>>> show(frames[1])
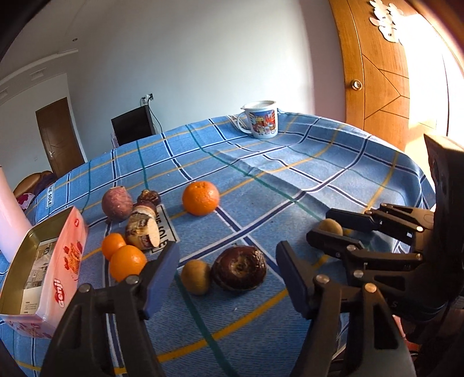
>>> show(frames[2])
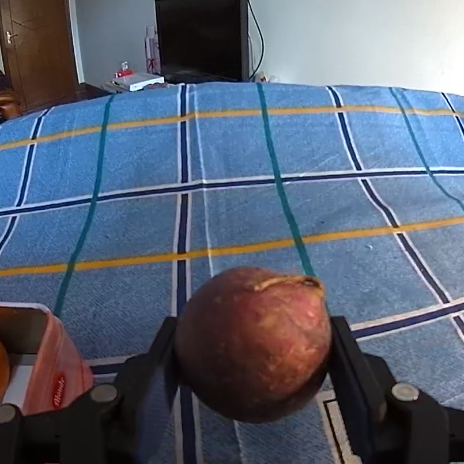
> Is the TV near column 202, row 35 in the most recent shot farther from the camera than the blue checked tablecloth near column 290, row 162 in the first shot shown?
Yep.
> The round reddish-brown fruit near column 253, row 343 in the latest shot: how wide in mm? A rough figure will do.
44 millimeters.
